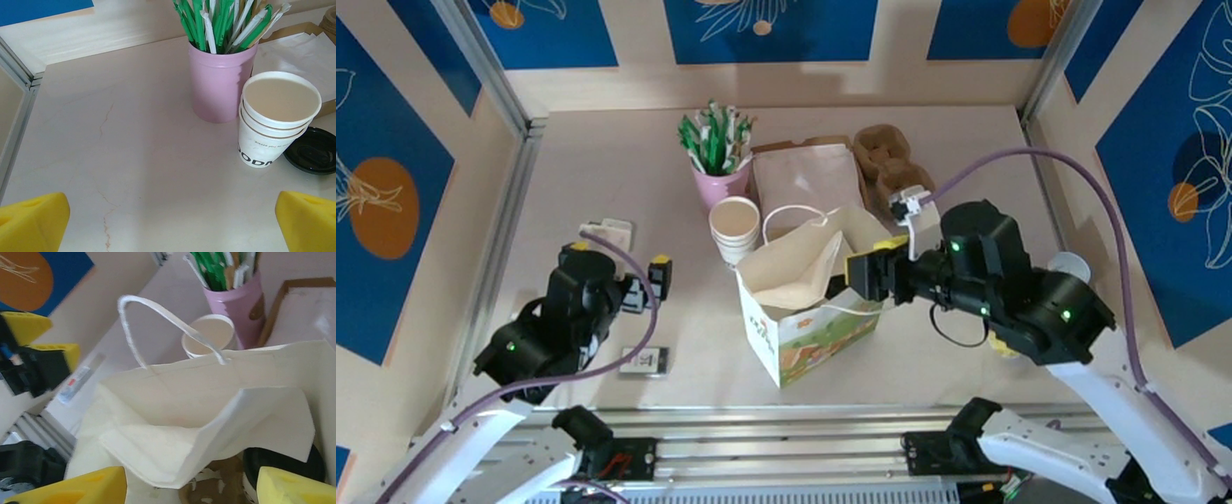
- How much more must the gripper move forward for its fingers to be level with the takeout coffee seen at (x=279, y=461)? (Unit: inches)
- 4.7 inches.
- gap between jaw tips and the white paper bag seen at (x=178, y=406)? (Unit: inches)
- 6.2 inches.
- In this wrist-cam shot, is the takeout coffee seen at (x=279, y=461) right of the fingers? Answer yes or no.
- Yes.
